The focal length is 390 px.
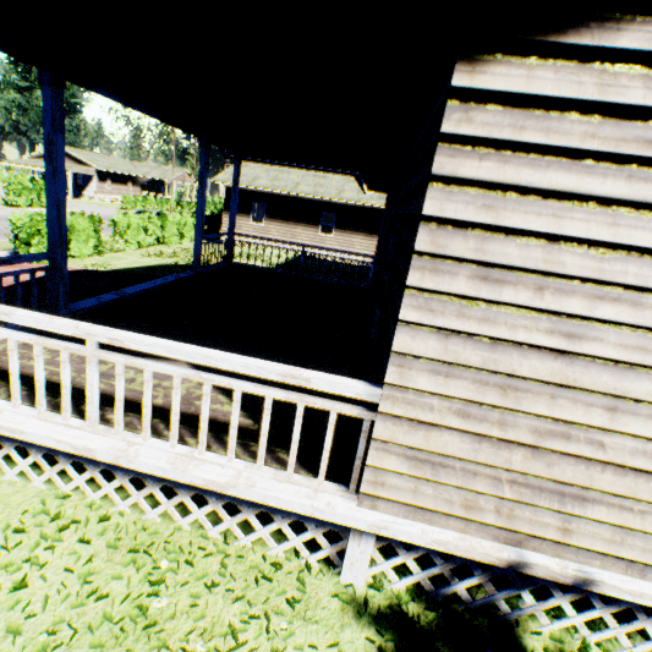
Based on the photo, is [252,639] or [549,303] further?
[252,639]

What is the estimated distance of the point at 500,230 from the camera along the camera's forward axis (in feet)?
8.15

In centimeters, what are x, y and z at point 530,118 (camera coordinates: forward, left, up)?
(231, -116, 119)

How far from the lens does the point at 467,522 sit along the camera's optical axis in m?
3.06

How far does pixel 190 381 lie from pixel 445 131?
3890 mm

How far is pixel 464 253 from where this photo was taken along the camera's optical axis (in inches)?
100

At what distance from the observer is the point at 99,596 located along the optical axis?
2796 millimetres

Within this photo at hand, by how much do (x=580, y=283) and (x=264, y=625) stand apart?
322cm

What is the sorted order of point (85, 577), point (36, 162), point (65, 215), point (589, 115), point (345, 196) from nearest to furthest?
point (589, 115), point (85, 577), point (65, 215), point (345, 196), point (36, 162)

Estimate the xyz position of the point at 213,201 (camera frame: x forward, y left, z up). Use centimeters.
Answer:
(7801, 2315, 2547)

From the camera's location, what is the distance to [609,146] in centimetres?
230

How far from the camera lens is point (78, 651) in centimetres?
250

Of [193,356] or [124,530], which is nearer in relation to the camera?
[193,356]

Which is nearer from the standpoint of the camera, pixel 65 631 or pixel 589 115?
pixel 589 115

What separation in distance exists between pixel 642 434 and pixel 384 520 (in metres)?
1.83

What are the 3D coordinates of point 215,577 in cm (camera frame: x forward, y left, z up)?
(318, 91, -206)

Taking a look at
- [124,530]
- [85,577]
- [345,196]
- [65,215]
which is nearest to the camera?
[85,577]

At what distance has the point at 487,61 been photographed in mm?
2255

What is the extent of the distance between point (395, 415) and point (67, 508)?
3.15 m

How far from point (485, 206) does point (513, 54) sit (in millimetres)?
811

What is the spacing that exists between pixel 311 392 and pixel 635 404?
10.8 ft

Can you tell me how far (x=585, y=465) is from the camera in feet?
9.27

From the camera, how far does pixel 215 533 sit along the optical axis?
11.6 feet
